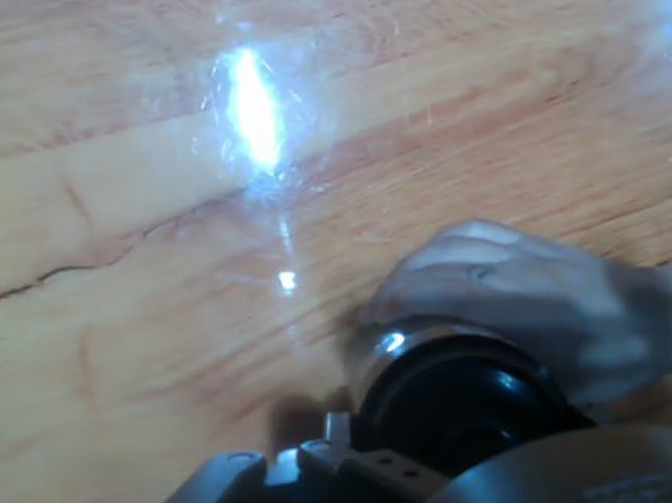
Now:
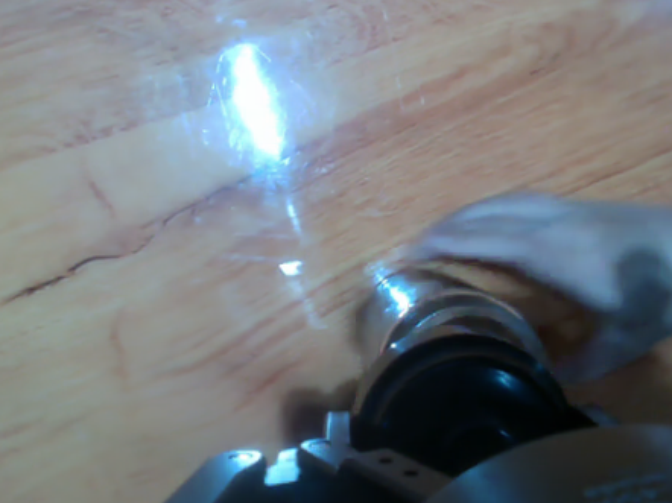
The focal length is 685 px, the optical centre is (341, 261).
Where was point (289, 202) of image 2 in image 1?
[282, 221]
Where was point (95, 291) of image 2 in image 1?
[65, 303]
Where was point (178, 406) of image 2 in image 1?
[147, 432]
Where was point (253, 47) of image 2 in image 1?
[253, 54]
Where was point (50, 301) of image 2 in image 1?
[17, 311]
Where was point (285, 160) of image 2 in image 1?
[279, 176]
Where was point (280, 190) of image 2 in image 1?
[272, 208]
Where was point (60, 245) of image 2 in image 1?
[31, 251]
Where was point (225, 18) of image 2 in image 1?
[225, 21]
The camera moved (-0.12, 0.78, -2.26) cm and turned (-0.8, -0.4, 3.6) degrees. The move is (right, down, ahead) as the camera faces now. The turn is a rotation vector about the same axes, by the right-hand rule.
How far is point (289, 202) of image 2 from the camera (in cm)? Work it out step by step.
In image 1: (282, 221)
Lens distortion: small
Without the rotation = (282, 221) rotated by (0.8, 0.4, -3.6) degrees = (284, 215)
Shift in y = 215 − 202 = 13 px
Pixels from centre = 215 − 261 = -46 px
Depth = (focal length × move down − pixels from centre × move ahead) / shift = (685 × 0.78 − (-46) × (-2.26)) / 13 = (534.3 − 103.96) / 13 = 430.34 / 13 = 33.1 cm
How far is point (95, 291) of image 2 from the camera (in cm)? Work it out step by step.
In image 1: (65, 303)
Lens distortion: small
Without the rotation = (65, 303) rotated by (0.8, 0.4, -3.6) degrees = (74, 310)
Shift in x = 74 − 95 = -21 px
Pixels from centre = 74 − 341 = -267 px
Depth = (focal length × move right − pixels from centre × move ahead) / shift = (685 × (-0.12) − (-267) × (-2.26)) / (-21) = (-82.2 − 603.42) / (-21) = -685.62 / (-21) = 32.6 cm
